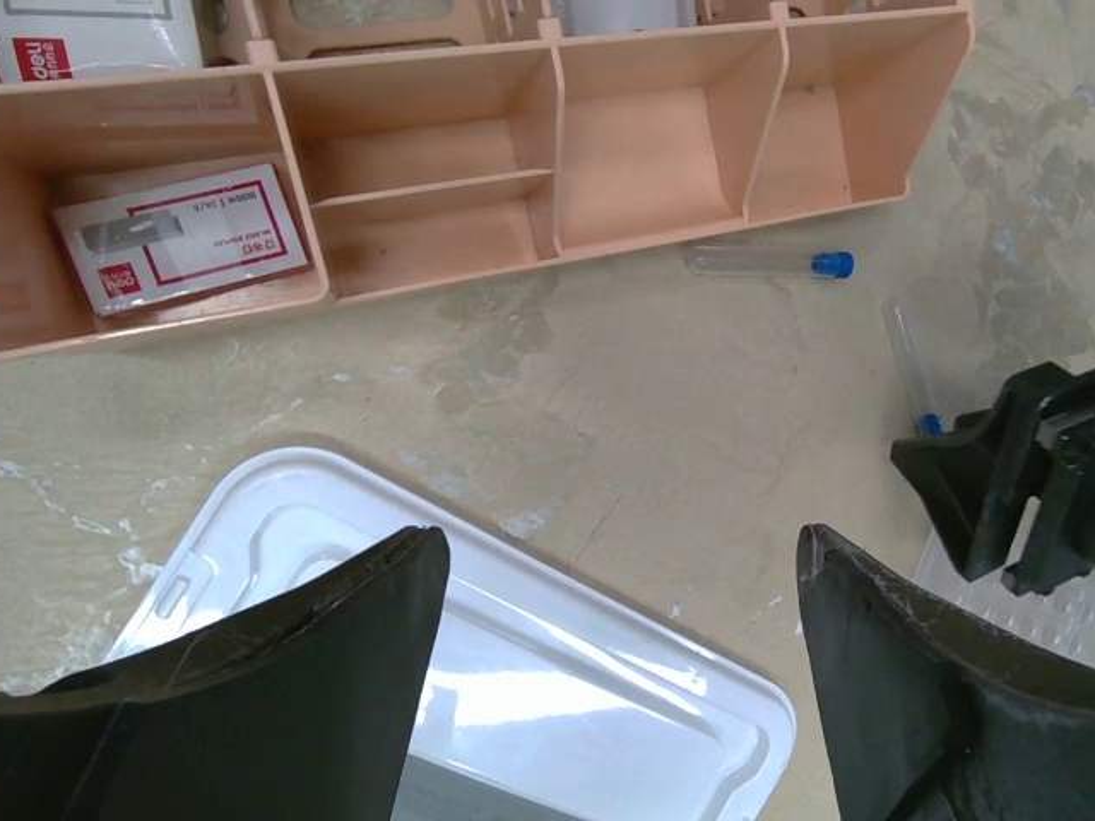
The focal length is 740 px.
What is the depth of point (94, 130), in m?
0.212
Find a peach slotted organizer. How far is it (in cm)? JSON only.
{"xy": [488, 146], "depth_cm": 28.9}
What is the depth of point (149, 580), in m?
0.272
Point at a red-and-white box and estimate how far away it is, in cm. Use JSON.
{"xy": [190, 238], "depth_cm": 25.1}
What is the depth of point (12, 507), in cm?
25.5
